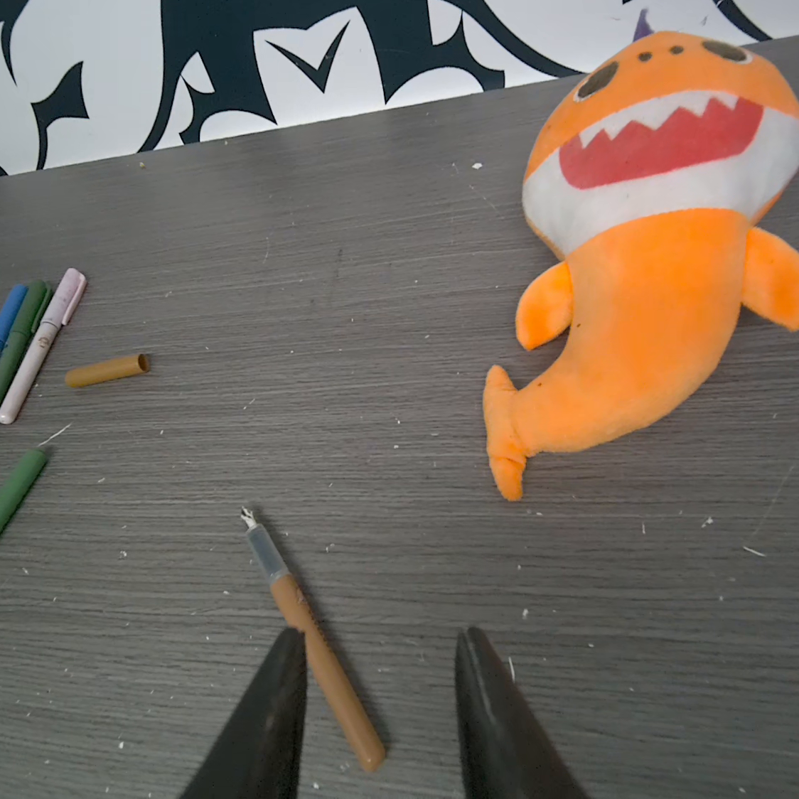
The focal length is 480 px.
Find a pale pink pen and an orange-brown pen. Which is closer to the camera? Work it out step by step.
Pale pink pen: at (70, 291), depth ≈ 39.9 cm
Orange-brown pen: at (293, 605), depth ≈ 21.7 cm
Comparison: 21.7 < 39.9
Answer: orange-brown pen
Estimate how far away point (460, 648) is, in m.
0.088
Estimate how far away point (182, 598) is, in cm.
24.1
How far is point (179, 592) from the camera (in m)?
0.243
